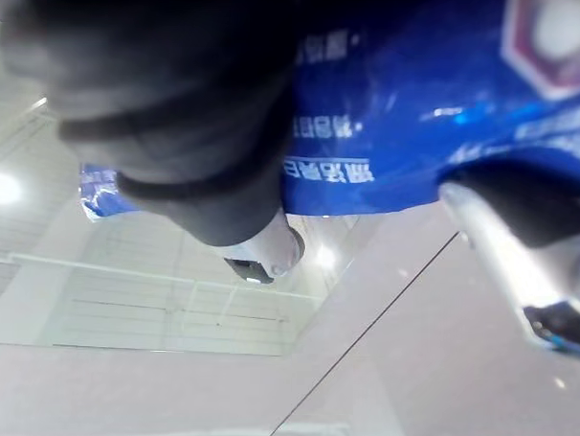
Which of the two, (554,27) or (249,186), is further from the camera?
(249,186)

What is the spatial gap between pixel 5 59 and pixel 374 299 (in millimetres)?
748

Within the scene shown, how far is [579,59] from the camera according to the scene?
3.9 centimetres

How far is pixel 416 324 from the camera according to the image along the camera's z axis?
80.5 centimetres

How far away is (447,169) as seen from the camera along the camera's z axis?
70 mm

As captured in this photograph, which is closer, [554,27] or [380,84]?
[554,27]

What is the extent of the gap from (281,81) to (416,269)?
71.9 centimetres

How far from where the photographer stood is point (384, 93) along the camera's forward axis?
61mm

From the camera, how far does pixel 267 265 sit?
0.340ft

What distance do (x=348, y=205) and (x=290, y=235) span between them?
27mm

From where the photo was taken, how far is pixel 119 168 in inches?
2.60

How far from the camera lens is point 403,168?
0.250ft

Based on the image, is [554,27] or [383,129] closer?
[554,27]

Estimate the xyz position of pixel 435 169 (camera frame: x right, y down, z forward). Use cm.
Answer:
(3.5, -1.2, 7.1)

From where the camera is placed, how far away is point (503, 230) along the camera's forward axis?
6.3 cm

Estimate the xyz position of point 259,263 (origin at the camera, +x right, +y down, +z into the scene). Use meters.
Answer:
(-0.011, 0.017, 0.107)

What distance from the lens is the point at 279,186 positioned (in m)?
0.087

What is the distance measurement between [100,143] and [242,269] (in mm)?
65

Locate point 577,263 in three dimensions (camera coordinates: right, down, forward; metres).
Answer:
(0.053, 0.008, 0.054)

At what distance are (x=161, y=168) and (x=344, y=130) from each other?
1.76 inches
